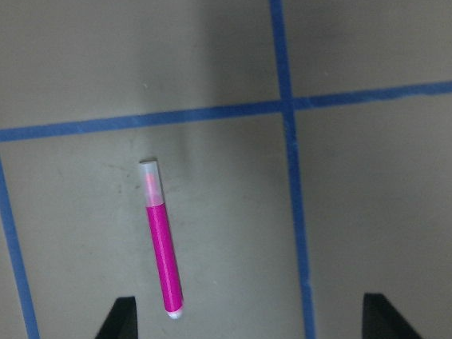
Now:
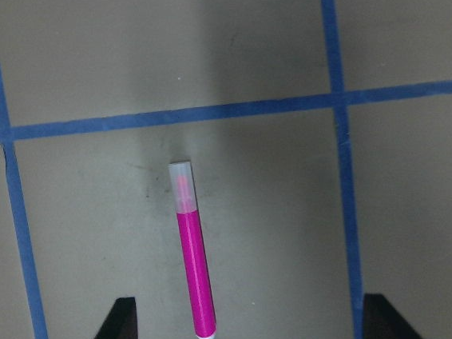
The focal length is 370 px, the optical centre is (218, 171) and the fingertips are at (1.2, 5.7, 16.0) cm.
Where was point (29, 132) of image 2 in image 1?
[12, 134]
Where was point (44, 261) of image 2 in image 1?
[28, 247]
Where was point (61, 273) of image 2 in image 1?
[44, 258]
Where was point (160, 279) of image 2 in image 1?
[133, 263]
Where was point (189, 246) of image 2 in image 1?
[157, 236]
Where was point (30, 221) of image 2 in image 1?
[15, 214]
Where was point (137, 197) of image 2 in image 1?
[111, 193]
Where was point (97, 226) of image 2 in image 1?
[75, 217]
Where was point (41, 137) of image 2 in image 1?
[22, 139]
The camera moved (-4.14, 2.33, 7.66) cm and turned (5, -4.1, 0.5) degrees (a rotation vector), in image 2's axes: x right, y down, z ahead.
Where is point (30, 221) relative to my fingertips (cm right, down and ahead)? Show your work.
In image 1: (15, 214)
Lens distortion: too large to triangulate
Estimated depth ≈ 26.9 cm
Right of the camera = (x - centre x) · depth / focal length = (30 - 218) · 26.9 / 370 = -13.7 cm
Down from the camera = (y - centre y) · depth / focal length = (221 - 171) · 26.9 / 370 = 3.6 cm
Offset = (right, down, depth) - fingertips = (-13.7, 3.6, 26.9) - (1.2, 5.7, 16.0) = (-14.9, -2.1, 10.9) cm
Between the fingers? no
